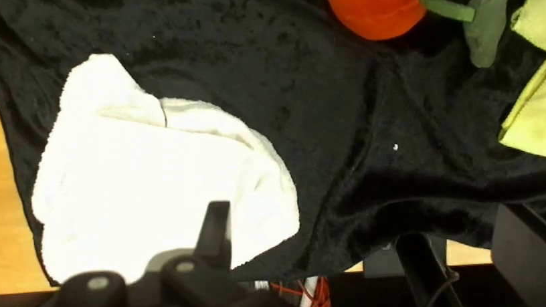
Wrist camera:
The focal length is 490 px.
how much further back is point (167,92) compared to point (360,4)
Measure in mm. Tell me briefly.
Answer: Roughly 87 millimetres farther from the camera.
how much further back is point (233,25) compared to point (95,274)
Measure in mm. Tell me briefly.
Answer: Roughly 294 millimetres farther from the camera.
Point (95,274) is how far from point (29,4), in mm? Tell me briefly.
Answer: About 367 millimetres apart.
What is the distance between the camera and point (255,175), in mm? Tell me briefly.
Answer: Somewhere near 415 millimetres.
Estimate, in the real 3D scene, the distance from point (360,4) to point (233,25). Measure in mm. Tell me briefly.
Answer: It comes to 115 millimetres.
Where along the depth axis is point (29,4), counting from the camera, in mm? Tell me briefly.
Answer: About 402 millimetres from the camera.
